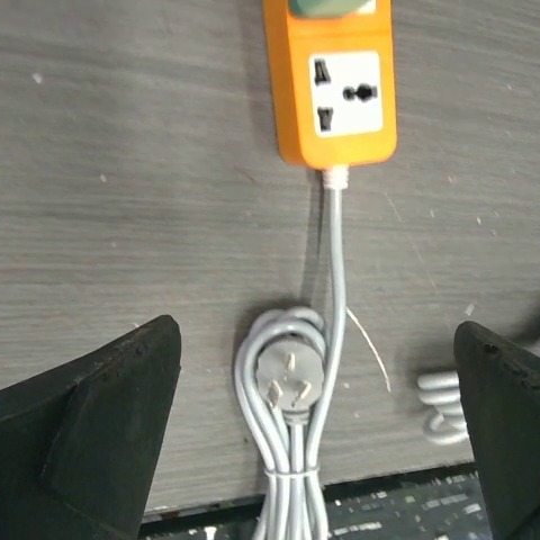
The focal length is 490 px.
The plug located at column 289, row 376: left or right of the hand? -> Looks like left.
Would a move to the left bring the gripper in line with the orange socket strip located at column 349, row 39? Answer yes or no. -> no
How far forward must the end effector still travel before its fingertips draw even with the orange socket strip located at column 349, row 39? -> 13 cm ahead.
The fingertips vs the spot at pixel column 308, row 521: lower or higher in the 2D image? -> The fingertips are higher in the 2D image.
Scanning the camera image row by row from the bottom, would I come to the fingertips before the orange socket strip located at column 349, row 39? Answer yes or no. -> Yes.
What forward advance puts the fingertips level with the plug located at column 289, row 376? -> Estimated 3 cm.
